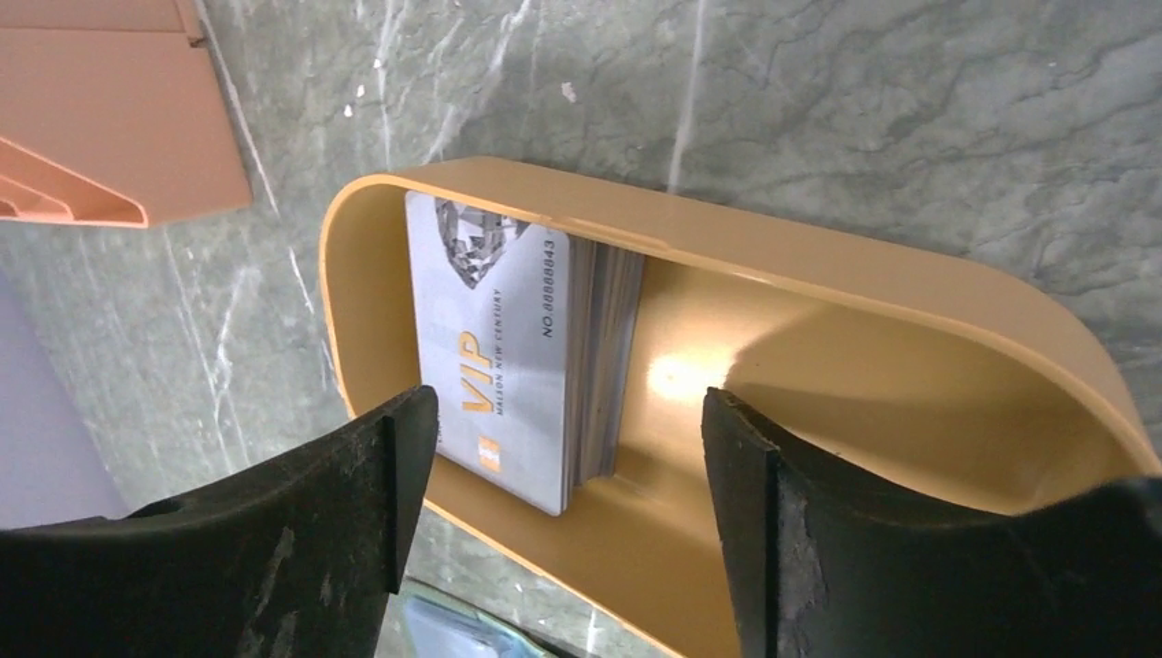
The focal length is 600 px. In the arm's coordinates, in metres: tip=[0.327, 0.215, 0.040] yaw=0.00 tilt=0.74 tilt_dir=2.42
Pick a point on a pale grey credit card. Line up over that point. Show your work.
Pale grey credit card: at (489, 259)
Spot straight below the gripper: (578, 393)
Offset right in the picture ≈ -0.020 m
Offset up in the picture ≈ 0.034 m
Picture right, in the arm's axes = (cos(yaw), sin(yaw)) = (cos(0.00), sin(0.00)) = (1.000, 0.000)
Picture up, in the arm's axes = (-sin(yaw), cos(yaw)) = (0.000, 1.000)
Move = offset right · picture right + offset up · picture up = -0.020 · (1.000, 0.000) + 0.034 · (0.000, 1.000) = (-0.020, 0.034) m
New position = tip + move = (0.327, 0.215) + (-0.020, 0.034) = (0.307, 0.249) m
Length of the move = √((-0.020)² + 0.034²) = 0.039 m
Already lined up (within 0.02 m)? 0.039 ≥ 0.02, so no
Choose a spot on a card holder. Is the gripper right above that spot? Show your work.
Card holder: at (929, 370)
Spot straight below the gripper: (578, 393)
Offset right in the picture ≈ 0.074 m
Offset up in the picture ≈ 0.017 m
Picture right, in the arm's axes = (cos(yaw), sin(yaw)) = (cos(0.00), sin(0.00)) = (1.000, 0.000)
Picture up, in the arm's axes = (-sin(yaw), cos(yaw)) = (0.000, 1.000)
Move = offset right · picture right + offset up · picture up = 0.074 · (1.000, 0.000) + 0.017 · (0.000, 1.000) = (0.074, 0.017) m
New position = tip + move = (0.327, 0.215) + (0.074, 0.017) = (0.401, 0.232) m
Length of the move = √(0.074² + 0.017²) = 0.076 m
Lined up (within 0.02 m)? 0.076 ≥ 0.02, so no
